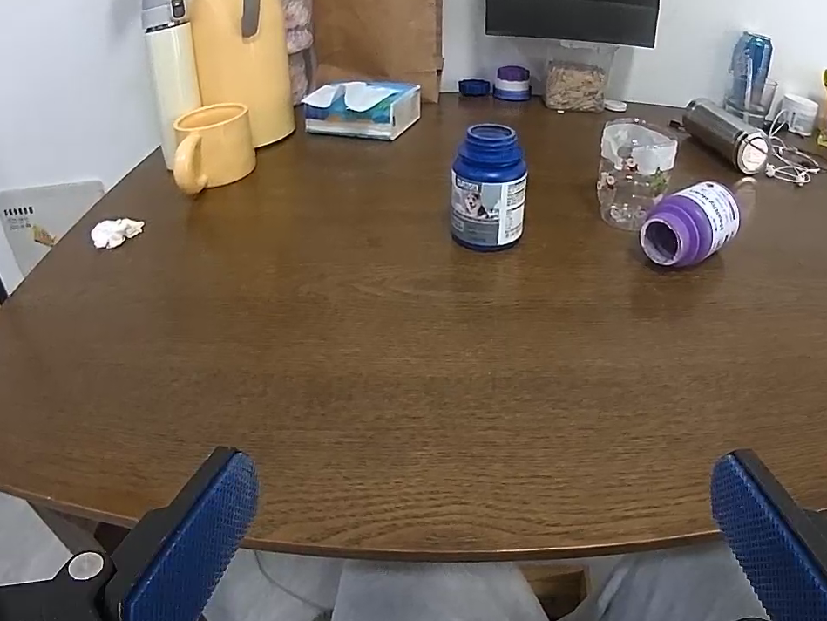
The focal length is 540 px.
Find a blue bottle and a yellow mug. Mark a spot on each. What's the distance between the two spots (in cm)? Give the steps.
Blue bottle: pixel (489, 187), depth ~ 42.1 cm
Yellow mug: pixel (213, 147), depth ~ 52.9 cm
Difference across the image ~ 31.5 cm
Depth difference = 52.9 - 42.1 = 10.8 cm
Total distance = sqrt(difference across the image**2 + depth difference**2) = sqrt(31.5**2 + 10.8**2) = 33.3 cm
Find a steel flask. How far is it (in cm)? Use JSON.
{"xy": [727, 145], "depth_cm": 65.3}
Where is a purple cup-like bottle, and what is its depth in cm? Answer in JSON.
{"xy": [692, 223], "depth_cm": 41.5}
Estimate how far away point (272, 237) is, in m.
0.470
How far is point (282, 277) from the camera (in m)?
0.422
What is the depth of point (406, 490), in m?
0.273
